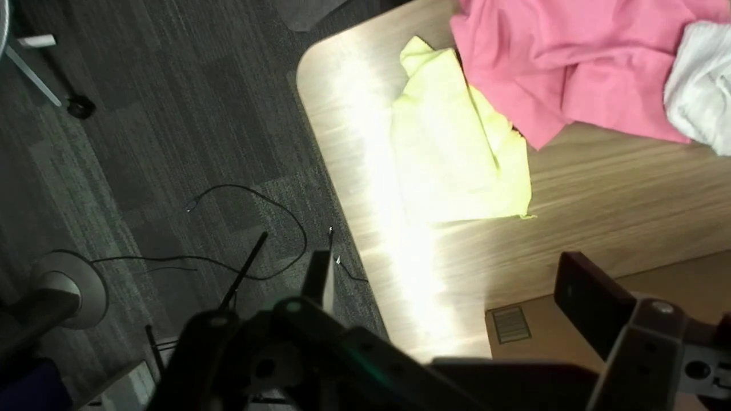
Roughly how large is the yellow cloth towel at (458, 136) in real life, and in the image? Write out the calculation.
Actual size: about 20.7 cm
Endpoints: (451, 48), (465, 219)
Apparent size = sqrt((465 - 451)^2 + (219 - 48)^2) = 172 px
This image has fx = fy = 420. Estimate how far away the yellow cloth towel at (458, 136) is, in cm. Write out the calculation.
Depth = focal length * actual size / apparent size = 420 * 20.7 / 172 = 50.5 cm
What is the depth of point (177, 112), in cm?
135.0
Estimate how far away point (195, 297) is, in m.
1.521
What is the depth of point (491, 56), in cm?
47.1
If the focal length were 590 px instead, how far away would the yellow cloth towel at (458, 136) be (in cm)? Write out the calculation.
Depth = focal length * actual size / apparent size = 590 * 20.7 / 172 = 71.0 cm
